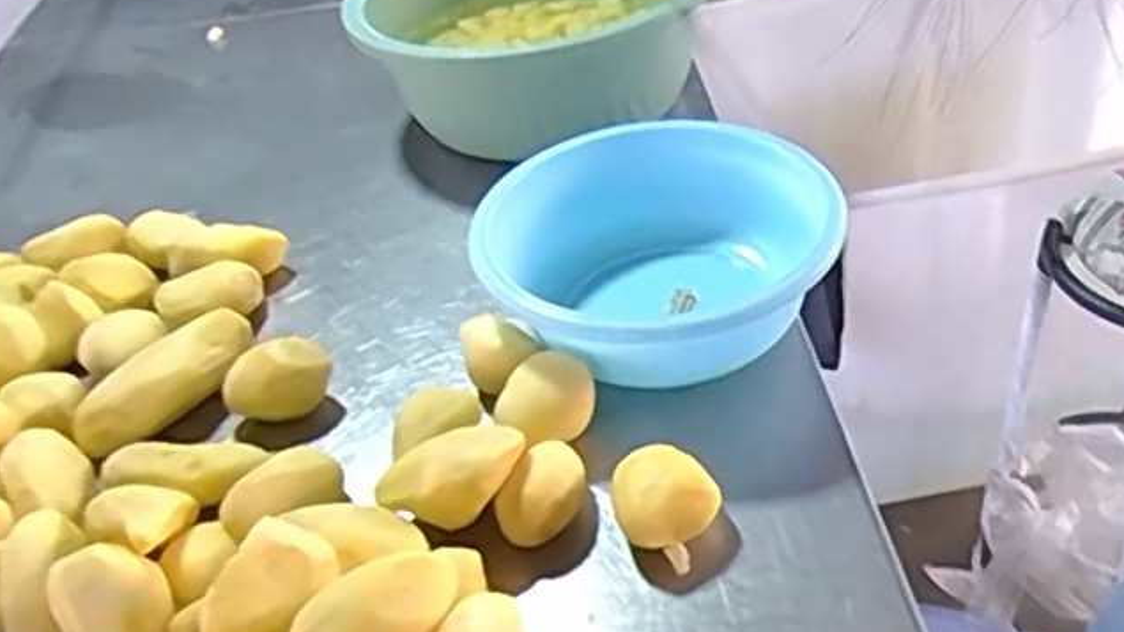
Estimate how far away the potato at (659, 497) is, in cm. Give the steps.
Opposite edges: (610, 497), (722, 497)
Physical size ≈ 7.3 cm
Apparent size = 722 - 610 = 112 px
Focal length ≈ 1080 px
Distance = focal length × physical size / apparent size = 1080 × 7.3 / 112 = 70.4 cm
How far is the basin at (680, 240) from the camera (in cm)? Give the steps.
Opposite edges: (467, 249), (843, 249)
Physical size ≈ 30.2 cm
Apparent size = 843 - 467 = 376 px
Distance = focal length × physical size / apparent size = 1080 × 30.2 / 376 = 86.7 cm
